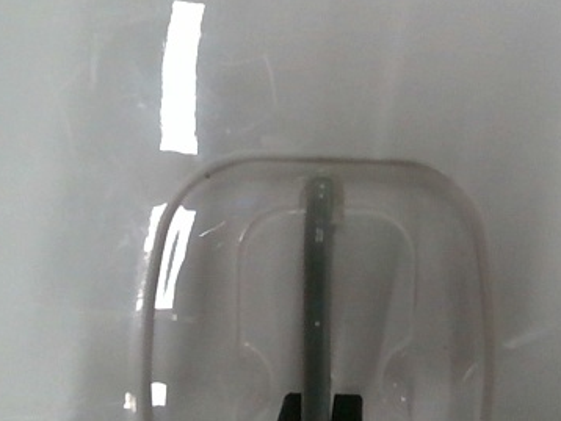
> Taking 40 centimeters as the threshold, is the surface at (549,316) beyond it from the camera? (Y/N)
N
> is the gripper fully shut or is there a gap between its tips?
It's not fully shut, there's a gap between the tips.
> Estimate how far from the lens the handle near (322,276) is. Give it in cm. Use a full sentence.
The range from the camera to the handle near (322,276) is 17.0 centimeters.
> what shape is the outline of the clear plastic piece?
It looks like a square or rectangle with rounded corners.
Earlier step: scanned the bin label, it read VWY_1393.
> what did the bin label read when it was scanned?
The bin label read VWY_1393.
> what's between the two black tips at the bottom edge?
the dark grey bar
